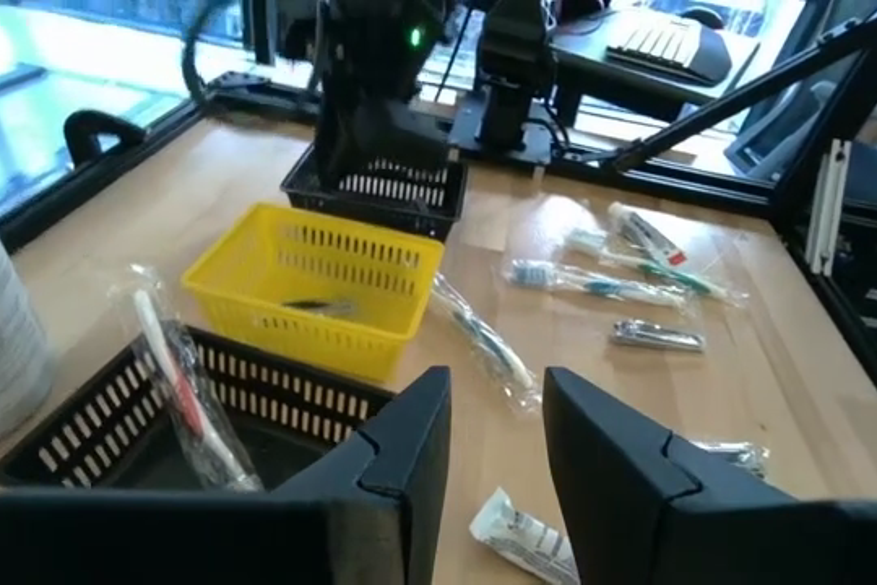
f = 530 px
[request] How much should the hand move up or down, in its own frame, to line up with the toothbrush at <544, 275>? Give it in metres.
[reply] 0.087 m down
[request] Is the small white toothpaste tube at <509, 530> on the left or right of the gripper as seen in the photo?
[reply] Right
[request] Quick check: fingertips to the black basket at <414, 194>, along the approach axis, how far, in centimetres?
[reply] 43.5 cm
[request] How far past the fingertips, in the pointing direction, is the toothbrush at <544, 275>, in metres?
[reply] 0.355 m
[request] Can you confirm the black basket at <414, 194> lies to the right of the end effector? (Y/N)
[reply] N
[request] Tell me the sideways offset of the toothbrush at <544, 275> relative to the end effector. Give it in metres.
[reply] 0.077 m to the right
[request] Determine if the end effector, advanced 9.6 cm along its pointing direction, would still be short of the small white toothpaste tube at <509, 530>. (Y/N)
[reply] Y
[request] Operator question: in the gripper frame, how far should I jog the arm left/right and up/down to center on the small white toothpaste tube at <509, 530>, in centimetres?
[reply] 2.2 cm to the right, 15.3 cm down
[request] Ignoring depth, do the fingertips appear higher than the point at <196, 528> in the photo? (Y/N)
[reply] Y
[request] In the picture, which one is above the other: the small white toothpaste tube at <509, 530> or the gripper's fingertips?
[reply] The gripper's fingertips
